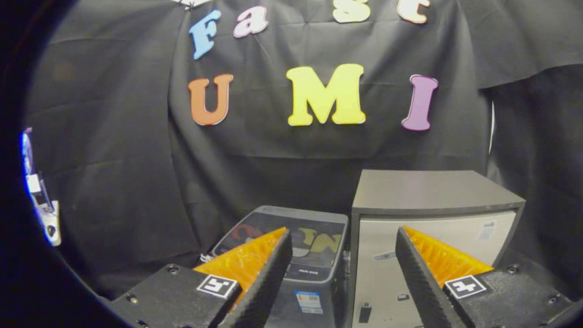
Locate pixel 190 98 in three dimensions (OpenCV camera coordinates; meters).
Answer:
(-0.670, -0.439, 1.211)

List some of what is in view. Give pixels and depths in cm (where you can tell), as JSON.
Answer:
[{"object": "washing machine", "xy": [297, 278], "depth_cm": 49.6}, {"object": "see-through lid", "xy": [317, 228]}, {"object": "grey cabinet", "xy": [436, 217], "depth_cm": 33.6}]

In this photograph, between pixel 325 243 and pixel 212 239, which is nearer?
pixel 325 243

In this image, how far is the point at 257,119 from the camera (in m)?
1.079

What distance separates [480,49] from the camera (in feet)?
1.767

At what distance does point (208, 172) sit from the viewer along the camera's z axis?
1.244m

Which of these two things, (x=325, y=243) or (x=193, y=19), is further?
(x=193, y=19)

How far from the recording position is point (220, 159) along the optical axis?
1.229m

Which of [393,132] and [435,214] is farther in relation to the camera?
[393,132]

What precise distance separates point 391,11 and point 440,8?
29.5cm

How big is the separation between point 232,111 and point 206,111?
192mm

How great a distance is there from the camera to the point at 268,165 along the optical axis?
3.690ft

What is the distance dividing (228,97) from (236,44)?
1.194ft

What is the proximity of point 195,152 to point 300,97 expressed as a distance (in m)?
0.738

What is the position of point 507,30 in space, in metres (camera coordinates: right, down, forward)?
(0.751, -0.573, 0.323)

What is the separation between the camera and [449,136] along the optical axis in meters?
0.785

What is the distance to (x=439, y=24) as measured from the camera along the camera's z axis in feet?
2.184

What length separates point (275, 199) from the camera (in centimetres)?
117.3
